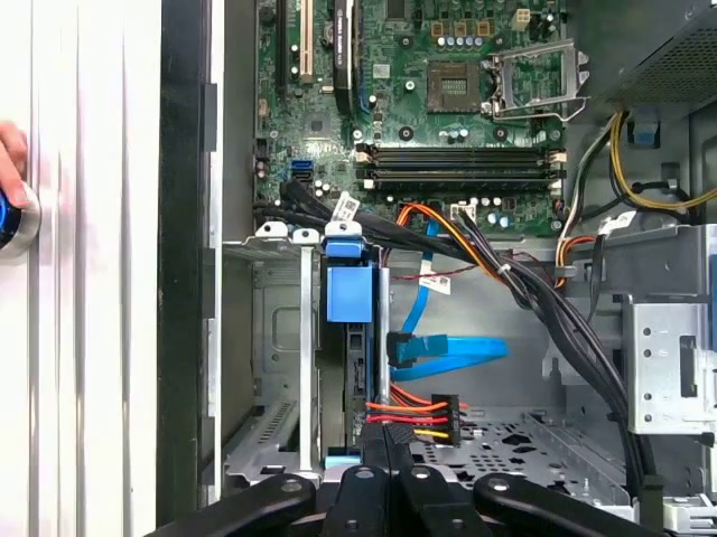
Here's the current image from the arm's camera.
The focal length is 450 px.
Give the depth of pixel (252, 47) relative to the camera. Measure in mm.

350 mm

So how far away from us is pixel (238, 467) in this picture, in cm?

21.9 cm

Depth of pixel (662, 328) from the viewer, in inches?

8.0 in

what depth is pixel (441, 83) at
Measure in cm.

35.3 cm

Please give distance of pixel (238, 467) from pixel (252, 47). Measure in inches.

12.1 in

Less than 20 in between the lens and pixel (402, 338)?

Yes

